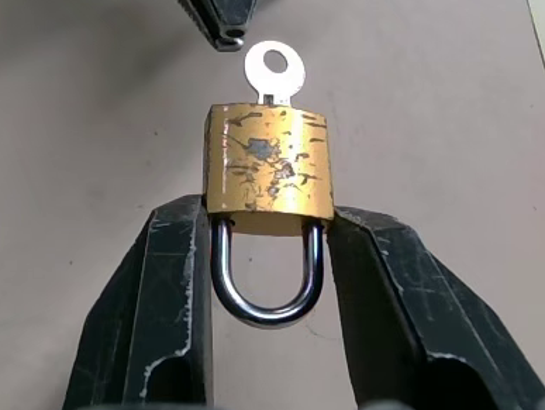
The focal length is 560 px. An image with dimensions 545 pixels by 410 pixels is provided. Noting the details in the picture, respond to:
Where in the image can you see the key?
(272,71)

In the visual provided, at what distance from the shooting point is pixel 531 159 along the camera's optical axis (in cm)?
31.7

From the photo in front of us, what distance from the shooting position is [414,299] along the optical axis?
0.073 meters

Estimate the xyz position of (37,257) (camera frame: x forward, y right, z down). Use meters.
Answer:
(0.143, -0.062, 0.014)

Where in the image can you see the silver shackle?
(269, 275)

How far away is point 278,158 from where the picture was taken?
103 mm

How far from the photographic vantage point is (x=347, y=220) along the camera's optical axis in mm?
101

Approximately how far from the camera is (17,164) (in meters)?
0.150

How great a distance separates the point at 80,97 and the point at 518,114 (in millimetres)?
258

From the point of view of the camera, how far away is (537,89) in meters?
0.359

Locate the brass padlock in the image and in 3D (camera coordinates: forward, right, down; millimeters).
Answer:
(269,171), at (102, -1, -6)

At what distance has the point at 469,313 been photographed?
0.072m

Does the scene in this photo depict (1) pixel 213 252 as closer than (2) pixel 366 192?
Yes

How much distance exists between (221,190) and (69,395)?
0.048 meters

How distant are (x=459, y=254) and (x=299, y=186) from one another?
16.3cm

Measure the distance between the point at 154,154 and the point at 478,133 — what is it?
0.618 feet

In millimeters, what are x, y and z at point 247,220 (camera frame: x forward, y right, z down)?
(104, -5, 3)

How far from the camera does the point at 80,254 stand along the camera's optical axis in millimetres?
150

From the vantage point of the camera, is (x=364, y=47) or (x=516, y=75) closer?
(x=364, y=47)

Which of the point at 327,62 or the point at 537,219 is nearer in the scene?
the point at 327,62
